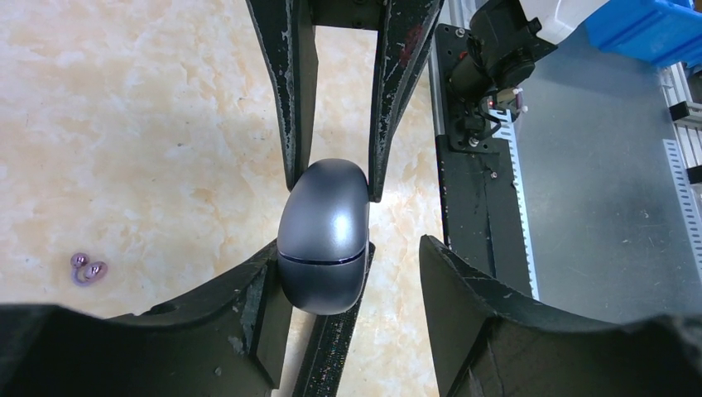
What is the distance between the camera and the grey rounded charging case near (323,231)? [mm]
Maybe 104 mm.
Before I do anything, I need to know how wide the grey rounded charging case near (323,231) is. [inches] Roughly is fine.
It's about 1 in across.
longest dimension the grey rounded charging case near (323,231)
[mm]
Somewhere around 52 mm.
